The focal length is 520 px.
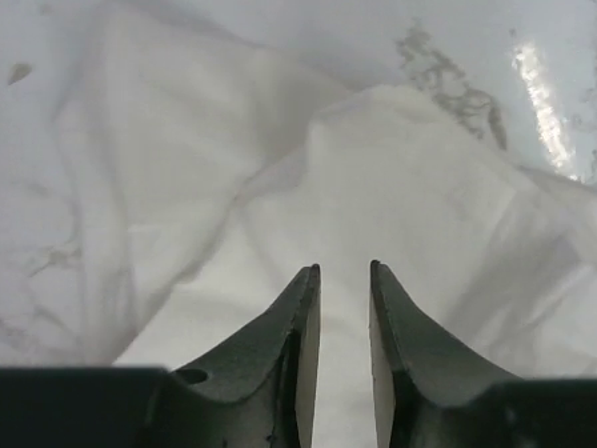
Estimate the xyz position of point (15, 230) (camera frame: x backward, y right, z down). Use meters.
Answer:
(-0.237, -0.121, 0.002)

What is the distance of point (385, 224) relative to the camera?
0.725 ft

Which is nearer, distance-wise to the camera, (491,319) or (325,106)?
(325,106)

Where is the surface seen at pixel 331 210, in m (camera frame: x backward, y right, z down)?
(-0.220, 0.014, -0.006)

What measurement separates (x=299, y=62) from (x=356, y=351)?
0.136m

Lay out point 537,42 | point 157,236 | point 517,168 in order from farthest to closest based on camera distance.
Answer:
point 157,236
point 517,168
point 537,42

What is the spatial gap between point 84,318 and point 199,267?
62mm

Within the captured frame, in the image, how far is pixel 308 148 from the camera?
0.209 meters

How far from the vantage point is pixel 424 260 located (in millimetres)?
226

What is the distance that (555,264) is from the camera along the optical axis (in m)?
0.224

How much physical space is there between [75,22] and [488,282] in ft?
0.649

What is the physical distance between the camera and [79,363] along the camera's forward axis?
26.4 centimetres

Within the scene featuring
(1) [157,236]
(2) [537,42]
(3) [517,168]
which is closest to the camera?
(2) [537,42]

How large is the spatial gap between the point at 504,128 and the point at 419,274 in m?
0.072

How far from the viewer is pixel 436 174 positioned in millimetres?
210

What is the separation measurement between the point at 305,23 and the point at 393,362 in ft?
0.481

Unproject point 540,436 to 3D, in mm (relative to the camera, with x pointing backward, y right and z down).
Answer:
(-31, 15, 13)

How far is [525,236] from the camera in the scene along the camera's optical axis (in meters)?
0.219

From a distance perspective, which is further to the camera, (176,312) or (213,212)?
(176,312)

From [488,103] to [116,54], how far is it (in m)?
0.144

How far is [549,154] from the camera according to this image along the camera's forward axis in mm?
204

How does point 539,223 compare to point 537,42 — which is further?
point 539,223

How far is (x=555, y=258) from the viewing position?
222 mm
